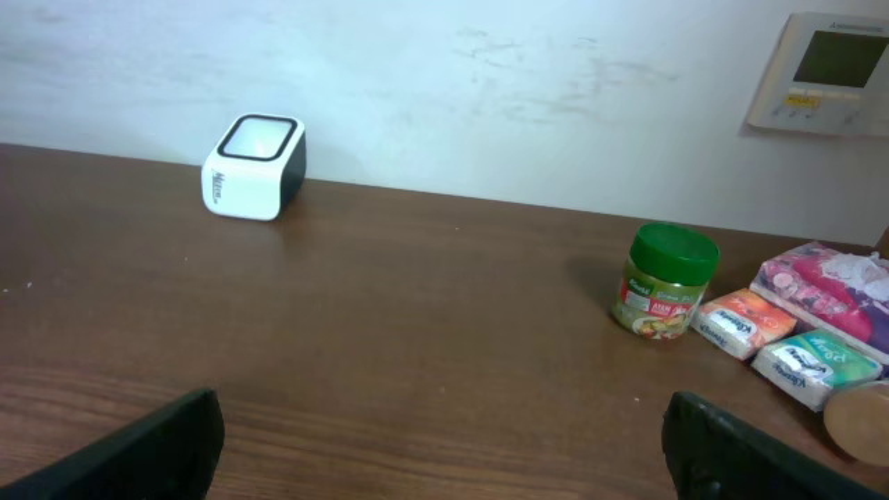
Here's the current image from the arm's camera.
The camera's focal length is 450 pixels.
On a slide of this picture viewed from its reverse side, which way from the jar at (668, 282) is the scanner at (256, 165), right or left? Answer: right
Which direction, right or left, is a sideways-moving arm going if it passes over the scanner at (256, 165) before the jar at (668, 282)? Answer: right
